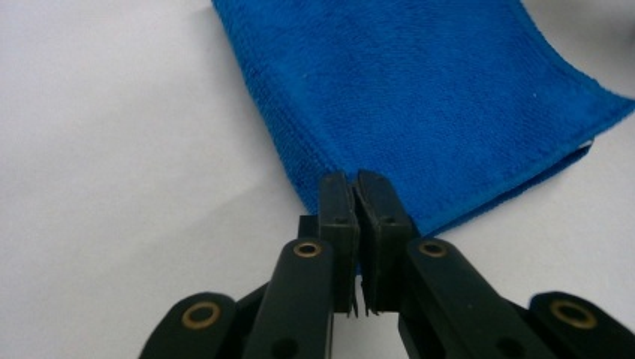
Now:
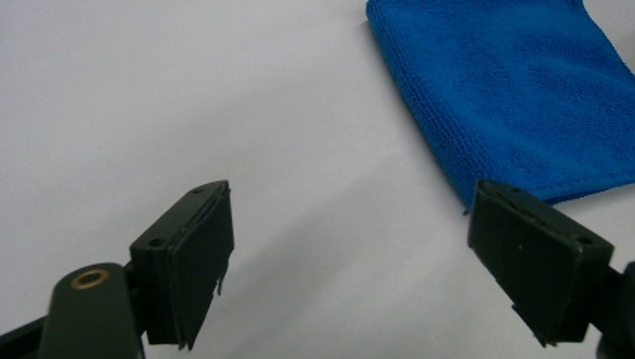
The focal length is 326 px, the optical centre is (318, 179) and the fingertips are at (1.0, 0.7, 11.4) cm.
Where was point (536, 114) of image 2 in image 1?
[405, 116]
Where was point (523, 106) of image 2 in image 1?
[392, 107]
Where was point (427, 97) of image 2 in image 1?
[272, 100]
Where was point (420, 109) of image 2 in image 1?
[267, 117]
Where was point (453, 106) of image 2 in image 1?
[305, 113]
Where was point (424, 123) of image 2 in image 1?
[276, 134]
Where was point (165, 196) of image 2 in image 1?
out of view
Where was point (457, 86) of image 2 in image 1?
[312, 82]
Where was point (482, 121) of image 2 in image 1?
[341, 134]
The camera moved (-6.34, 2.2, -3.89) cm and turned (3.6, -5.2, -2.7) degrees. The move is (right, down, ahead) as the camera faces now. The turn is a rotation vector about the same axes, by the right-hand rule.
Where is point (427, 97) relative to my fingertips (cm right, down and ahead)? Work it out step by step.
Same point in image 1: (272, 100)
Lens distortion: small
With the camera's turn undone = (272, 100) rotated by (-3.6, 5.2, 2.7) degrees = (305, 121)
Parallax in x = 305 - 427 = -122 px
Pixels from centre = 305 - 318 = -13 px
Depth = (focal length * move right - pixels from centre * move ahead) / parallax = (326 * (-6.34) - (-13) * (-3.89)) / (-122) = (-2066.84 - 50.57) / (-122) = -2117.41 / (-122) = 17.4 cm
Right of the camera = (x - centre x) * depth / focal length = (427 - 318) * 17.4 / 326 = 5.8 cm
Down from the camera = (y - centre y) * depth / focal length = (97 - 179) * 17.4 / 326 = -4.4 cm
From the fingertips = (right, down, depth) - fingertips = (5.8, -4.4, 17.4) - (1.0, 0.7, 11.4) = (4.8, -5.1, 6.0) cm
Would the fingertips close on that exact spot? no
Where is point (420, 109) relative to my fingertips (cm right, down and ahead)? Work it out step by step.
Same point in image 1: (267, 117)
Lens distortion: small
With the camera's turn undone = (267, 117) rotated by (-3.6, 5.2, 2.7) degrees = (300, 137)
Parallax in x = 300 - 420 = -120 px
Pixels from centre = 300 - 318 = -18 px
Depth = (focal length * move right - pixels from centre * move ahead) / parallax = (326 * (-6.34) - (-18) * (-3.89)) / (-120) = (-2066.84 - 70.02) / (-120) = -2136.86 / (-120) = 17.8 cm
Right of the camera = (x - centre x) * depth / focal length = (420 - 318) * 17.8 / 326 = 5.6 cm
Down from the camera = (y - centre y) * depth / focal length = (109 - 179) * 17.8 / 326 = -3.8 cm
From the fingertips = (right, down, depth) - fingertips = (5.6, -3.8, 17.8) - (1.0, 0.7, 11.4) = (4.6, -4.5, 6.4) cm
Would the fingertips close on that exact spot? no
